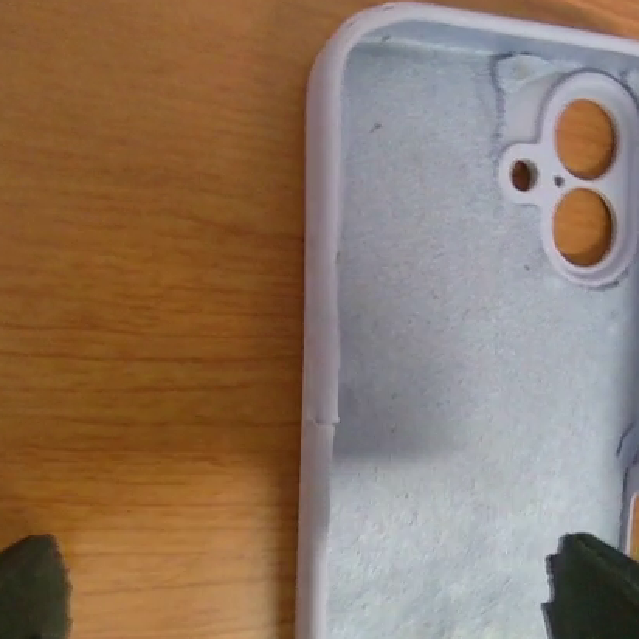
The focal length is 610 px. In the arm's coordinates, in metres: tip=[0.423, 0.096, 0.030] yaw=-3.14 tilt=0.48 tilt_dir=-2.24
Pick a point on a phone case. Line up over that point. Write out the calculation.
Phone case: at (492, 380)
Where the gripper would land: (276, 534)
Error right in the image ~ 0.043 m
Error up in the image ~ 0.028 m
Image right, in the arm's axes = (cos(yaw), sin(yaw)) = (cos(-3.14), sin(-3.14)) = (-1.000, -0.002)
Image up, in the arm's axes = (-sin(yaw), cos(yaw)) = (0.002, -1.000)
Move = error right * image right + error up * image up = 0.043 * (-1.000, -0.002) + 0.028 * (0.002, -1.000) = (-0.043, -0.028) m
New position = tip + move = (0.423, 0.096) + (-0.043, -0.028) = (0.380, 0.068) m
Distance to move = sqrt((-0.043)**2 + (-0.028)**2) = 0.051 m
Lined up to begin with (within 0.02 m)? 0.051 >= 0.02, so no
